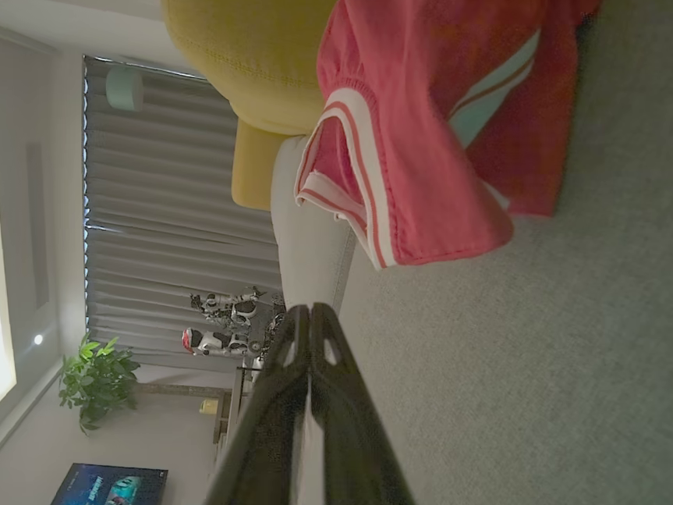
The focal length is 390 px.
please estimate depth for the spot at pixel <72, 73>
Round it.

3.2 m.

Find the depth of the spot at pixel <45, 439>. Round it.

2.8 m.

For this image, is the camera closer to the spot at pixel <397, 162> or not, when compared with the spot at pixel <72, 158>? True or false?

True.

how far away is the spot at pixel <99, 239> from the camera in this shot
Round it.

3.7 m.

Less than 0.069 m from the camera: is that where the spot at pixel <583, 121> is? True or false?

False.

